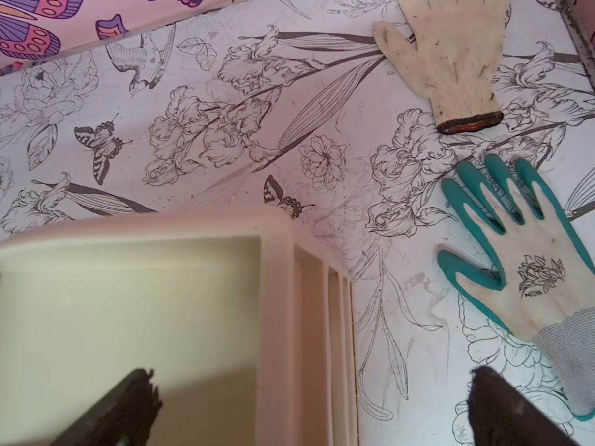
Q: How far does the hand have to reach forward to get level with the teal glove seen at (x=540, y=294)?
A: 17.3 centimetres ahead.
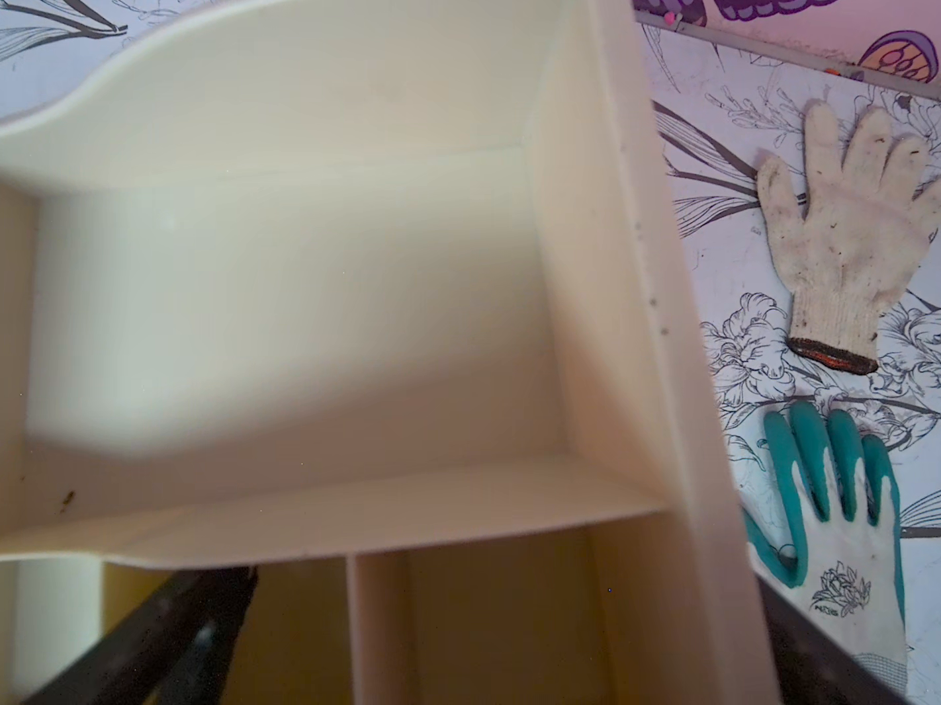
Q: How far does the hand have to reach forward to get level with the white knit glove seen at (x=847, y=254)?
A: 28.3 centimetres ahead.
